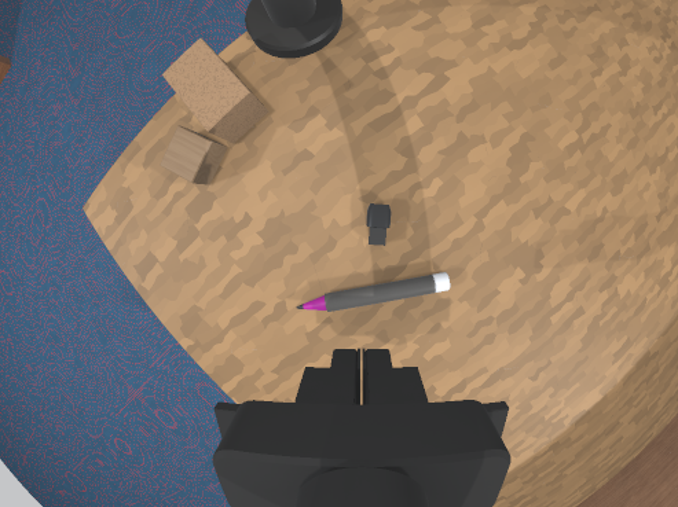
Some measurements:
* **the plug near (378, 223) horizontal side vs hand:** right
* **hand-frame displacement to the marker near (380, 293):** right by 1.6 cm, up by 0.5 cm and forward by 11.9 cm
* **end effector tip to the block near (193, 155) distance:** 20.9 cm
* **EE-frame delta to the box near (213, 92):** left by 11.0 cm, up by 17.1 cm and forward by 7.6 cm
* **sideways move to point (220, 202):** left by 12.9 cm
* **point (556, 404) from gripper fingertips:** 31.8 cm
